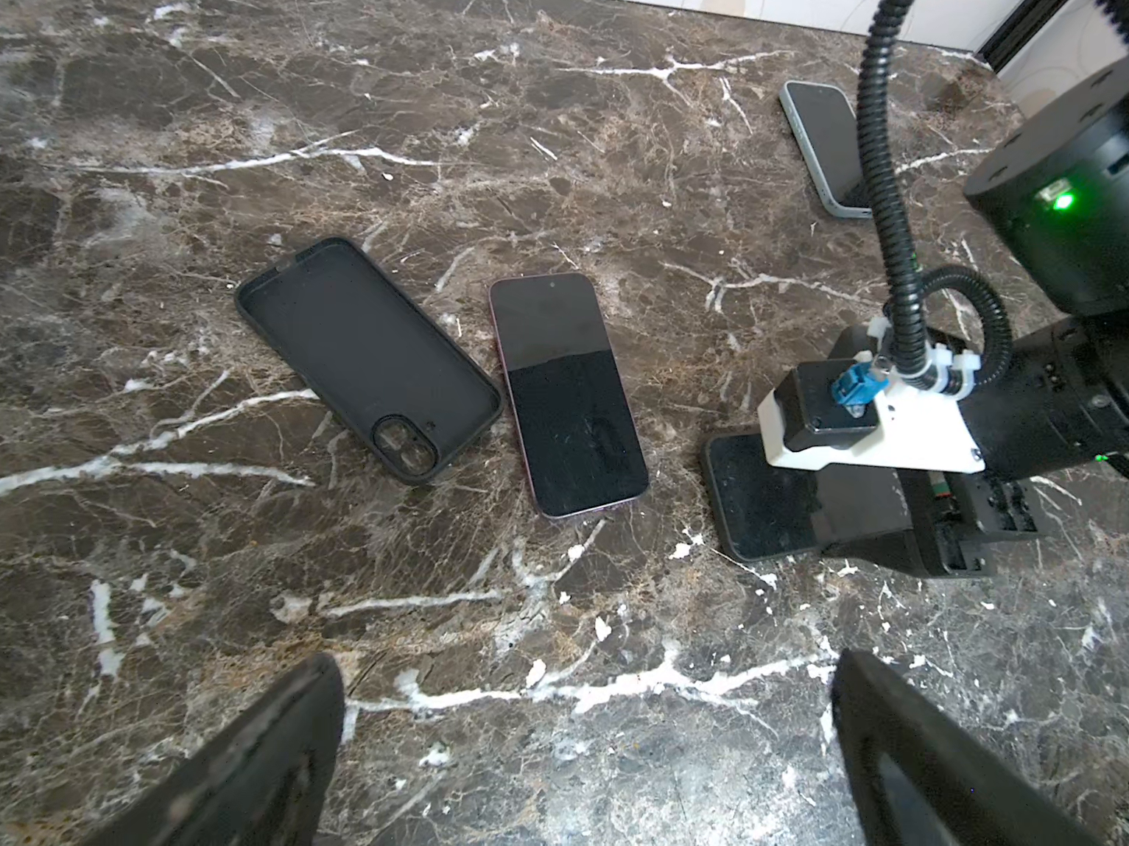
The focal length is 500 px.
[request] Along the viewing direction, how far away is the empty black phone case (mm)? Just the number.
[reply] 284
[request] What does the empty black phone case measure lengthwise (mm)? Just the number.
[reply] 152
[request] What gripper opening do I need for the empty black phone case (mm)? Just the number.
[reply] 75
